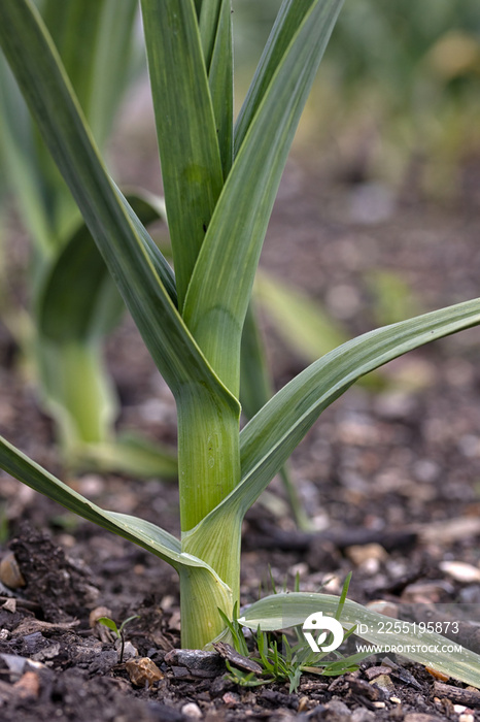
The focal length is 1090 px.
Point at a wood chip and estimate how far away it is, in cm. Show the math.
Pixel: (237, 658)
Edges: (214, 644), (261, 673)
Size in the image = √((261 - 214)² + (673 - 644)²) = 55 px
True size ≈ 2.7 cm
Distance from the camera = focal length · true size / size in the image = 1090 · 2.7 / 55 = 53.5 cm
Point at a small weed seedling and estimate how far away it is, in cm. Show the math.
Pixel: (288, 654)
Edges: (226, 661), (365, 654)
Size in the image = √((365 - 226)² + (661 - 654)²) = 139 px
True size ≈ 7.1 cm
Distance from the camera = focal length · true size / size in the image = 1090 · 7.1 / 139 = 55.7 cm
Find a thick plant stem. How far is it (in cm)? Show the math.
Pixel: (198, 501)
Edges: (202, 386), (208, 642)
Size in the image = √((208 - 202)² + (642 - 386)²) = 256 px
True size ≈ 12.7 cm
Distance from the camera = focal length · true size / size in the image = 1090 · 12.7 / 256 = 54.1 cm
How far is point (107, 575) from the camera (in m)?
0.73
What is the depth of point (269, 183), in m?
0.52
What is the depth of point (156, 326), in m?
0.51
